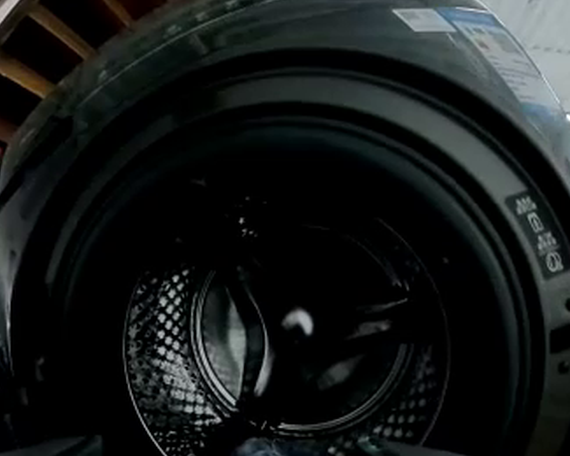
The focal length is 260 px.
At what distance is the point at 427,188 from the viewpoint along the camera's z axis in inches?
6.44

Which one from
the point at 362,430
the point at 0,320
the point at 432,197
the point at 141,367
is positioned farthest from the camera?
the point at 362,430

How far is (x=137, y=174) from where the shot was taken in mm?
190

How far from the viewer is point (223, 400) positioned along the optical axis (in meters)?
0.53

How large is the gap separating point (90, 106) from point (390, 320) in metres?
0.61

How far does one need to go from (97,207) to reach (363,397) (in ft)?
2.00

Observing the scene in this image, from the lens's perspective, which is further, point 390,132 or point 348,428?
point 348,428

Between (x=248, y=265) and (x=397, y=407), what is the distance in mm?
458

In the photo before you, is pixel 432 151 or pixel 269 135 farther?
pixel 269 135

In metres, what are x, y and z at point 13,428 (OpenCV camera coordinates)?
(-0.240, 0.161, 0.110)

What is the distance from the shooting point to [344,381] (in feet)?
1.75

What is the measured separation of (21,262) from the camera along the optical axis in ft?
0.60

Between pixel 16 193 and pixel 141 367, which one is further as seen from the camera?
pixel 141 367

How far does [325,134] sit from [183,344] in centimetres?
54.6

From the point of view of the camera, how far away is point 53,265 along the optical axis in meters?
0.18

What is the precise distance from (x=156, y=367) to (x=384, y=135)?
1.687 feet

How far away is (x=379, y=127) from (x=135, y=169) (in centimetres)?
17.1

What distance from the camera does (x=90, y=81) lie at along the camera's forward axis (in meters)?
0.22

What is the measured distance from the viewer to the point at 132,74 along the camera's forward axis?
8.15 inches

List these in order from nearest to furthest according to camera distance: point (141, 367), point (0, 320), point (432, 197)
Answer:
point (432, 197) → point (0, 320) → point (141, 367)

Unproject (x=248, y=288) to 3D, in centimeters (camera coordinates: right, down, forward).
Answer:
(-8.7, 14.4, 63.2)

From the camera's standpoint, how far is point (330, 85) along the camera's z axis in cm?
18.4

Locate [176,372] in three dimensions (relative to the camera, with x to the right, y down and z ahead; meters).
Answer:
(-0.228, 0.302, 0.473)
